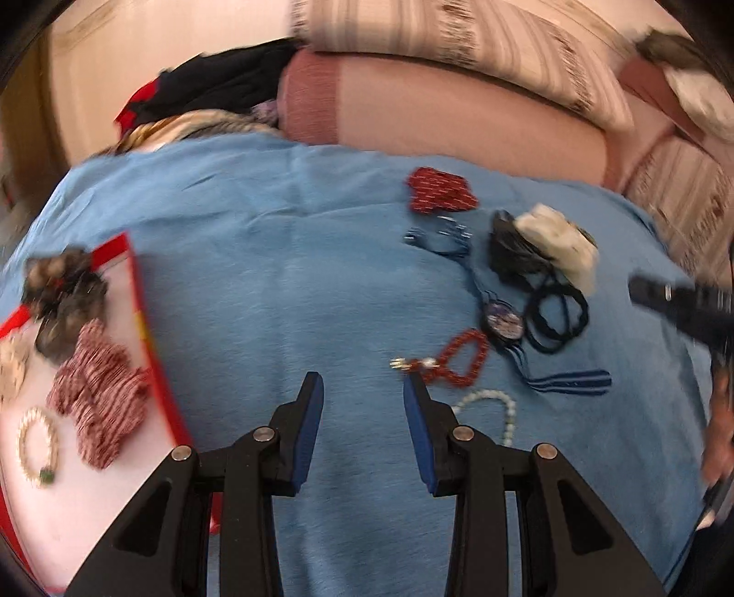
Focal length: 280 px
[request] In the actual world, the blue-striped ribbon pendant at (503, 319) is how far from the red patterned bow at (438, 191)?
[reply] 14.1 cm
[request] How far does the camera sit from the blue-striped ribbon pendant at (503, 319)?
[reply] 20.3 cm
[request] How far does the camera sit from the red patterned bow at (438, 191)?
[reply] 25.8 cm
[request] What distance is the red tray at (138, 294) from the camera at?
[reply] 15.8 cm
[request] What is the depth value of the blue blanket at (285, 285)?
[reply] 20.4 cm
[request] Is pixel (403, 369) or pixel (176, 221) the nearer one?
[reply] Pixel (403, 369)
[request] Which lies at the greater depth: pixel (362, 256) or pixel (311, 474)?
[reply] Pixel (362, 256)
